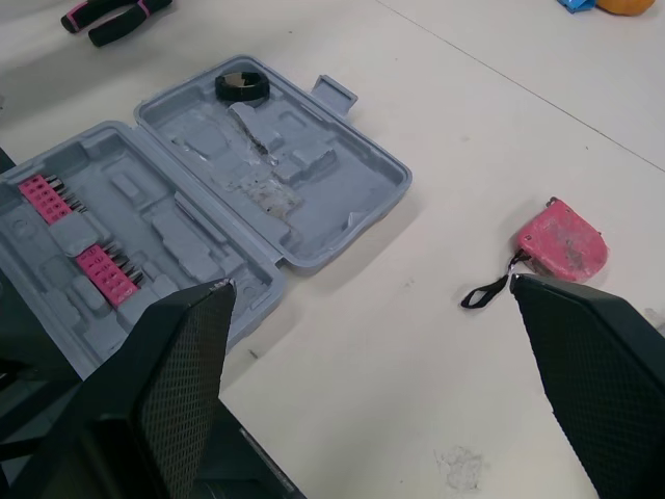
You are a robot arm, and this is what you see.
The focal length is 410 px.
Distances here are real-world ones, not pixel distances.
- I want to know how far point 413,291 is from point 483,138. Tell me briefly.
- 172 millimetres or so.
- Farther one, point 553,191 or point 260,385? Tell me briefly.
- The farther one is point 553,191.
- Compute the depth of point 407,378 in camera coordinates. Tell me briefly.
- That's 245 millimetres.
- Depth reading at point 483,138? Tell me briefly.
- Its depth is about 360 millimetres.
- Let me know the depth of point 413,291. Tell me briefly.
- It's 275 millimetres away.
